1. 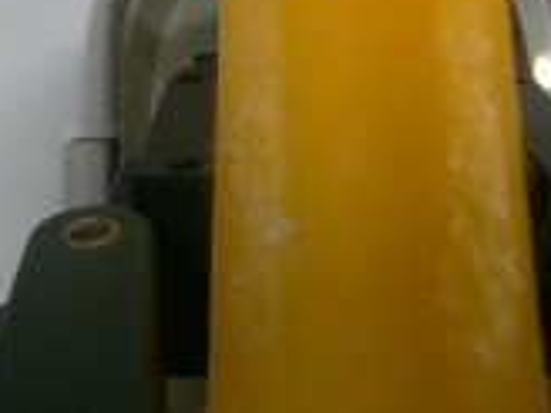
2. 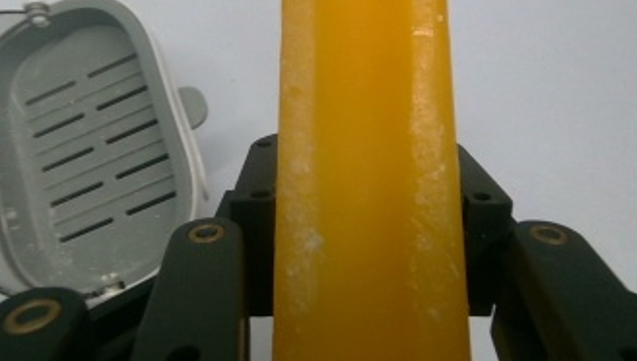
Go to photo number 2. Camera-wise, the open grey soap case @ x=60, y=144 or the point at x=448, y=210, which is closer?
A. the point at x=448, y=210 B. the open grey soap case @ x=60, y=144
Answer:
A.
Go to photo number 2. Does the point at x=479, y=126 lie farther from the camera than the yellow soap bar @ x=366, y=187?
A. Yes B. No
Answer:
A.
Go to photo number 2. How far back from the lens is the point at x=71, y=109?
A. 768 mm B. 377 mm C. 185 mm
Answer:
C.
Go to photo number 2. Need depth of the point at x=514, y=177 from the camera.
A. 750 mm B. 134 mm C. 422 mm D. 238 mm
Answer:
D.
